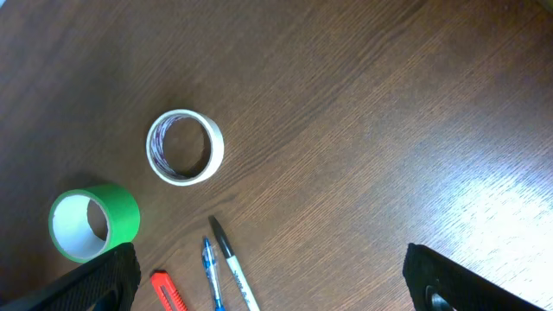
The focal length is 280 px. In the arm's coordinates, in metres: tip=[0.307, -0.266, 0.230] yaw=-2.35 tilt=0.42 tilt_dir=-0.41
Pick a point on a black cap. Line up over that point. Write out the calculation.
Black cap: at (221, 238)
Where the gripper would land: (307, 177)
Gap right in the picture ≈ -0.104 m
Gap up in the picture ≈ -0.079 m
Picture right, in the arm's axes = (cos(yaw), sin(yaw)) = (cos(-2.35), sin(-2.35)) = (-0.703, -0.711)
Picture up, in the arm's axes = (-sin(yaw), cos(yaw)) = (0.711, -0.703)
Move = gap right × picture right + gap up × picture up = -0.104 × (-0.703, -0.711) + (-0.079) × (0.711, -0.703) = (0.017, 0.129) m
Target = tip + move = (0.307, -0.266) + (0.017, 0.129) = (0.324, -0.137) m
Length of the move = √(0.017² + 0.129²) = 0.130 m
Already lined up (within 0.02 m)? 0.130 ≥ 0.02, so no
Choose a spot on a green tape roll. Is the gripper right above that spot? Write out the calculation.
Green tape roll: at (78, 243)
Where the gripper would land: (307, 177)
Gap right in the picture ≈ -0.289 m
Gap up in the picture ≈ -0.090 m
Picture right, in the arm's axes = (cos(yaw), sin(yaw)) = (cos(-2.35), sin(-2.35)) = (-0.703, -0.711)
Picture up, in the arm's axes = (-sin(yaw), cos(yaw)) = (0.711, -0.703)
Move = gap right × picture right + gap up × picture up = -0.289 × (-0.703, -0.711) + (-0.090) × (0.711, -0.703) = (0.139, 0.269) m
Target = tip + move = (0.307, -0.266) + (0.139, 0.269) = (0.446, 0.003) m
Length of the move = √(0.139² + 0.269²) = 0.303 m
Lined up (within 0.02 m)? 0.303 ≥ 0.02, so no
